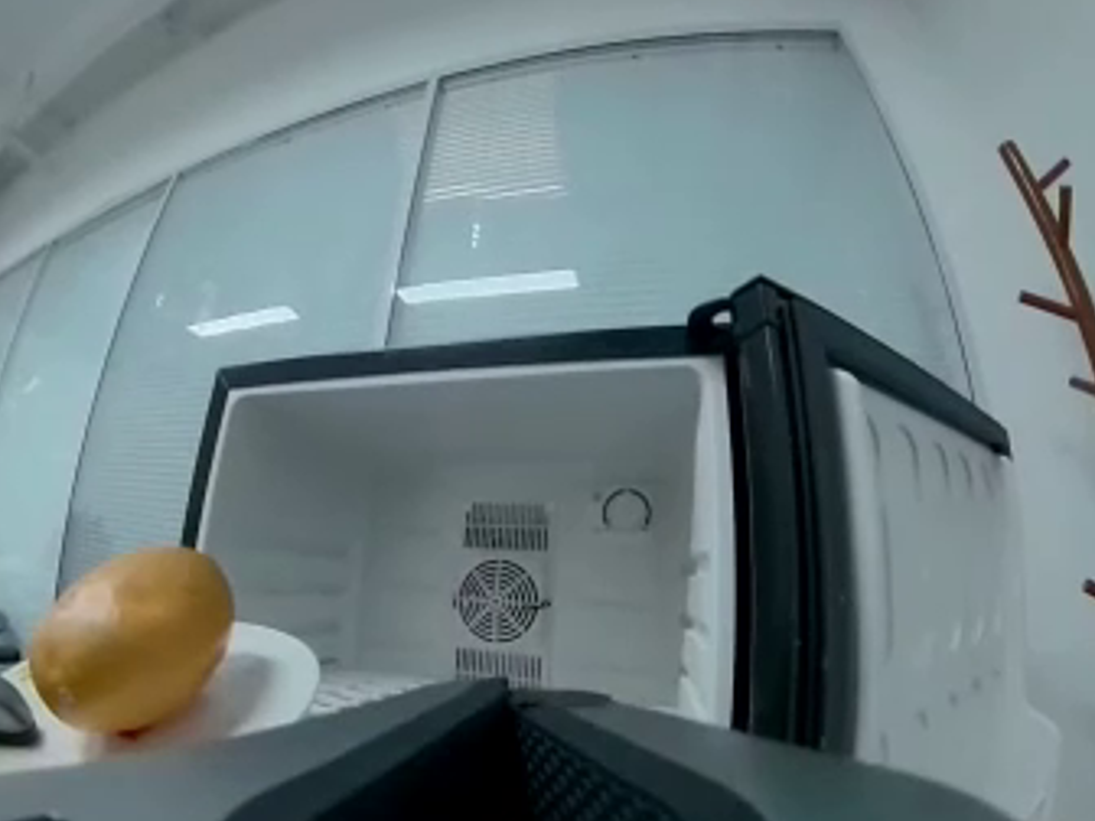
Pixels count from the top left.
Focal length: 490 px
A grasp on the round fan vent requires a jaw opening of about 7.8 centimeters.
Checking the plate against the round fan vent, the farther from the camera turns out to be the round fan vent.
